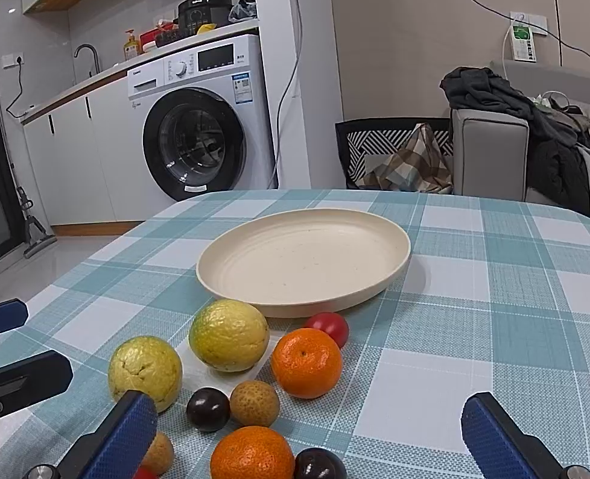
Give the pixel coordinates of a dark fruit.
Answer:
[320, 472]

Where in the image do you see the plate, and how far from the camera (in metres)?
[304,260], 0.365 metres

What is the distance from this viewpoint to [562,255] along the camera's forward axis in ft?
1.051

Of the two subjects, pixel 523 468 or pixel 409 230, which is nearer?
pixel 523 468

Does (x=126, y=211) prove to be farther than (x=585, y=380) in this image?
Yes

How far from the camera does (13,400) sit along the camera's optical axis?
103 mm

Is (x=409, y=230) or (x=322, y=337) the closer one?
(x=322, y=337)

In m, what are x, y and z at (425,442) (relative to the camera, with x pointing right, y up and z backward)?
(0.069, -0.105, -0.165)

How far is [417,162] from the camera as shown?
4.953 feet

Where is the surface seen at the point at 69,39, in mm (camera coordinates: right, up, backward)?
(-1606, 1509, -2014)

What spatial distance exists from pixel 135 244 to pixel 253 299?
10.53 inches

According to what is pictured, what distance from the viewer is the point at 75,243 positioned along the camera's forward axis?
77.85 inches

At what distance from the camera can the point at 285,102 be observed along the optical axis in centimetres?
123.9

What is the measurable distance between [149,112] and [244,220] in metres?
1.110

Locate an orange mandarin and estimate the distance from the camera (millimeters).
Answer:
(253, 466), 132 millimeters

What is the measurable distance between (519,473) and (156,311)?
0.319m

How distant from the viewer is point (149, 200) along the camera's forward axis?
168.9 centimetres

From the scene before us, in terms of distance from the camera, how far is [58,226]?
6.960 feet

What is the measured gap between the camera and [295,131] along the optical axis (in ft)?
4.198

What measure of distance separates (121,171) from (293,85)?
0.990m
